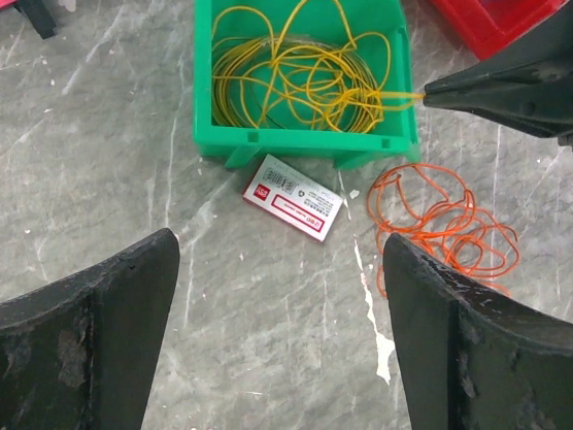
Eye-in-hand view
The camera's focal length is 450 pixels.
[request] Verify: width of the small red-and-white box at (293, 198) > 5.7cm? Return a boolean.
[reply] False
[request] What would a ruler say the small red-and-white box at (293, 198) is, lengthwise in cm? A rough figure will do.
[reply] 7cm.
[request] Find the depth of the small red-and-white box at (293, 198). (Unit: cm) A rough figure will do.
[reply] 33cm.
